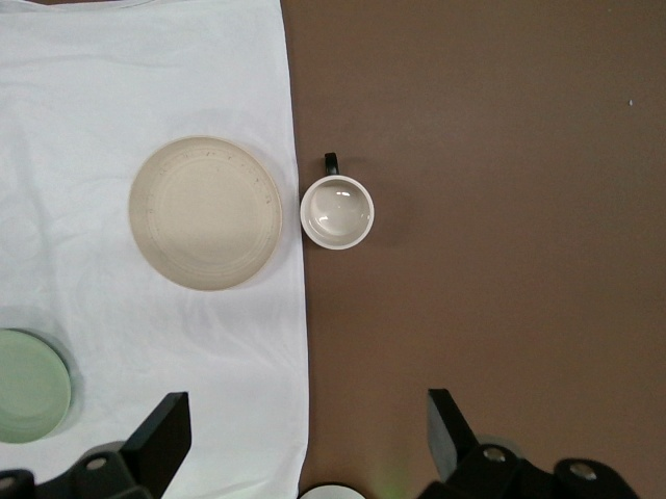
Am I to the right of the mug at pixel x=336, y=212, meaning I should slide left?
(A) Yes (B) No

(B)

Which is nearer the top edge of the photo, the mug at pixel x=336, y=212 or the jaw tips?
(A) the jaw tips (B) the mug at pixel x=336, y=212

(B)

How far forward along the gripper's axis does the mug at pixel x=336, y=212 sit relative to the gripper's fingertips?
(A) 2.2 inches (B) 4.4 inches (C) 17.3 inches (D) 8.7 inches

(C)

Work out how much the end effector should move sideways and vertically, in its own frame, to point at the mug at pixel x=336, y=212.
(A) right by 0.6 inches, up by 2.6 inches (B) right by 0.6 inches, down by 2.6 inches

(A)

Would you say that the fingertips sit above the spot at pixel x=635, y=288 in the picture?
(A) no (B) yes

(A)

